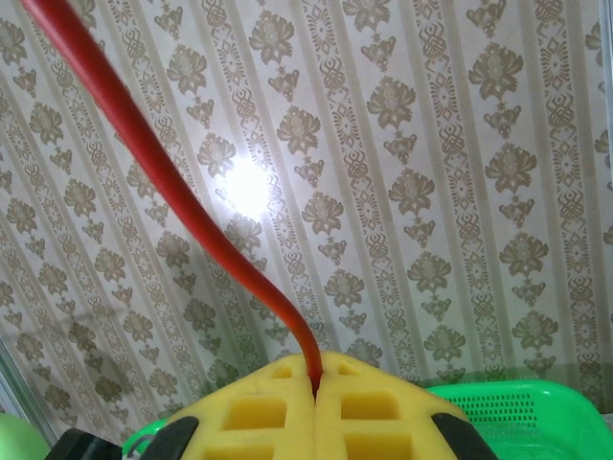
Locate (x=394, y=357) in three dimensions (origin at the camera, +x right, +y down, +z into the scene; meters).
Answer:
(0.150, 0.226, 0.658)

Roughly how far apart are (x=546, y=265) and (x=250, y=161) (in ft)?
1.587

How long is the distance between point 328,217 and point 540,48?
366mm

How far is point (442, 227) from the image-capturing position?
1.885 ft

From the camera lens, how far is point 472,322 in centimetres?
61.2

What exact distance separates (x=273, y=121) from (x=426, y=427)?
552 millimetres

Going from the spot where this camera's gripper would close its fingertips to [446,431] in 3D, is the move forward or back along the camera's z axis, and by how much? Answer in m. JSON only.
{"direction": "back", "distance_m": 0.034}

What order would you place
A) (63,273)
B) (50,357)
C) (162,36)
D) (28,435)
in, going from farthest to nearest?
(50,357)
(63,273)
(28,435)
(162,36)

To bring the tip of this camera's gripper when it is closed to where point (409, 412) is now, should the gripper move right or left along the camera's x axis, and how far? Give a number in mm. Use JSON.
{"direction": "right", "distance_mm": 16}

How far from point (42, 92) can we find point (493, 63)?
706mm

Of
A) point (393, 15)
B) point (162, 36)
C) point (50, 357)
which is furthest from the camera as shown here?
point (50, 357)

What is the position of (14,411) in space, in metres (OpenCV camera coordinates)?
(-0.653, 0.403, 0.821)

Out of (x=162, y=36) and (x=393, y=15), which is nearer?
(x=393, y=15)

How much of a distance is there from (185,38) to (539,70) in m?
0.500

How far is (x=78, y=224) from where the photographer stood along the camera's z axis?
690 mm

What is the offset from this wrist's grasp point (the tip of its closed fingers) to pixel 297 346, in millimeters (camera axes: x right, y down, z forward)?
(-23, 178, 592)

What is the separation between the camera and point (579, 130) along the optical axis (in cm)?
50.0

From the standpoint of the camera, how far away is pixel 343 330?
659mm

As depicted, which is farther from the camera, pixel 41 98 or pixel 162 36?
pixel 41 98

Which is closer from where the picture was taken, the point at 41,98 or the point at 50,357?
the point at 41,98

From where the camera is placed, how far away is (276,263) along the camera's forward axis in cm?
64.2

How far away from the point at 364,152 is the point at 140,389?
674 mm

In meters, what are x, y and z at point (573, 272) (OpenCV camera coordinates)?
(0.399, 0.065, 0.559)

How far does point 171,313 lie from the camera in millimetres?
714

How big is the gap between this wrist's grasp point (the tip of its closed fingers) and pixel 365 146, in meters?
0.498

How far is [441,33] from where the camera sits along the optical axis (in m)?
0.495

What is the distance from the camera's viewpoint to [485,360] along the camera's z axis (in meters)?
0.628
